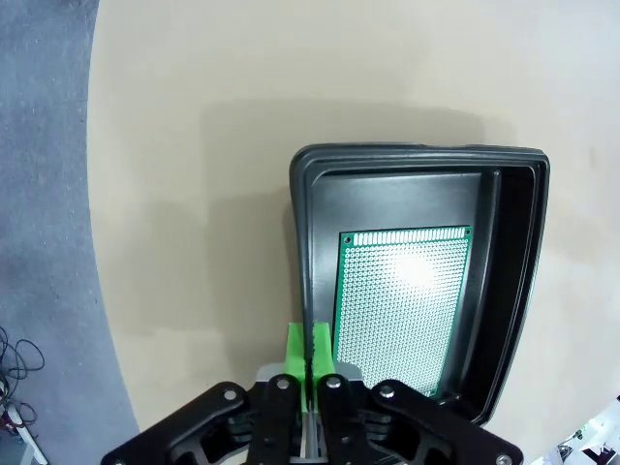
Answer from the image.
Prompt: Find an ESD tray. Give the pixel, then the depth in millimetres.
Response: [417, 160], 121 millimetres

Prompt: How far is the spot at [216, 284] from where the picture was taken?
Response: approx. 155 millimetres

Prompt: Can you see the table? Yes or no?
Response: yes

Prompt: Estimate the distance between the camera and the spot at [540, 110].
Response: approx. 178 millimetres

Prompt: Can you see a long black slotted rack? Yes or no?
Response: no

